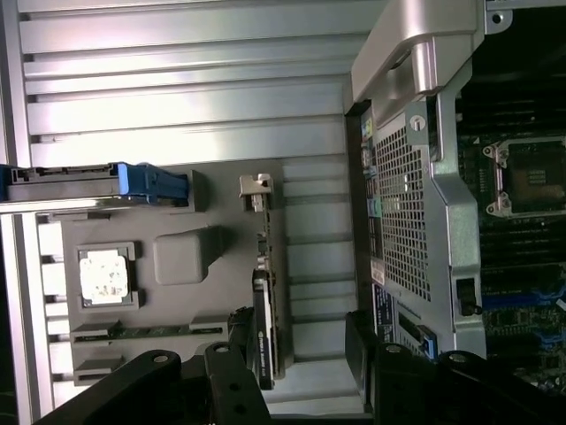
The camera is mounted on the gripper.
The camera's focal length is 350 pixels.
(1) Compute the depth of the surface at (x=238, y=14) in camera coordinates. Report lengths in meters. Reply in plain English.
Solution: Close to 0.340 metres.
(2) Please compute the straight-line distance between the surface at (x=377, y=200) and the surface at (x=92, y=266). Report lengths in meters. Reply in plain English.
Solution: 0.267 metres or so.
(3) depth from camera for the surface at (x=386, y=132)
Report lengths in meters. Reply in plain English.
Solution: Roughly 0.265 metres from the viewpoint.
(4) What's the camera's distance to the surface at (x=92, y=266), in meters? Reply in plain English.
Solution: I'd say 0.324 metres.
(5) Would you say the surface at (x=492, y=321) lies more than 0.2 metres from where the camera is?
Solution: Yes
